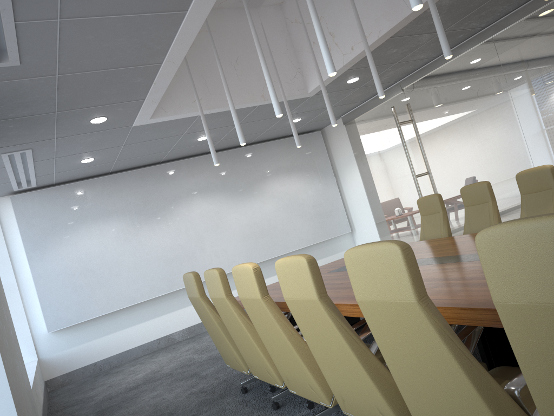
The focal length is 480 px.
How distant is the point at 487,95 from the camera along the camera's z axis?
7.36m

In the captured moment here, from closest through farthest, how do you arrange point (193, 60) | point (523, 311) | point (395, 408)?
point (523, 311), point (395, 408), point (193, 60)

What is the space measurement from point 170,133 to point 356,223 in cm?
526

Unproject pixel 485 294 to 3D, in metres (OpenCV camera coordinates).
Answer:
(1.17, 0.49, 2.69)

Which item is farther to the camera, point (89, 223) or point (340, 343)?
point (89, 223)

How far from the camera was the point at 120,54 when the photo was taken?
4.36 m

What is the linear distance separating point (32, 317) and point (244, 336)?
5835 millimetres

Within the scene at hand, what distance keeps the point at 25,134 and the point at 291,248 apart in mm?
6082

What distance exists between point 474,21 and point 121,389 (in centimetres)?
718

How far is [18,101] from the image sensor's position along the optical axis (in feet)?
15.4

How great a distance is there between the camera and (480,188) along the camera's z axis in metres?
5.73

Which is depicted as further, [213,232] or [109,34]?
[213,232]

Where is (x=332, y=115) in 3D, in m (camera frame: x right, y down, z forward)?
(0.72, -1.19, 6.20)

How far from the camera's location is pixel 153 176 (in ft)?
31.0

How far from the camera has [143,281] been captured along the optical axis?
356 inches

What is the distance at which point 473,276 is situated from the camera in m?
3.23

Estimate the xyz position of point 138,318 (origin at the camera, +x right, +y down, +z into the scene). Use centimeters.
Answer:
(-263, 209, 910)

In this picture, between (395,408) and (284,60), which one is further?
(284,60)

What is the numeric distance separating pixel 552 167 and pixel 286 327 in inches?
135

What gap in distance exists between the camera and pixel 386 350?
2.32 metres

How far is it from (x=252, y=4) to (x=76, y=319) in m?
6.07

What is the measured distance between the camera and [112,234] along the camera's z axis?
8951 millimetres

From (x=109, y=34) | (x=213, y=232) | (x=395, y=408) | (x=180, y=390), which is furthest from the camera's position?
(x=213, y=232)
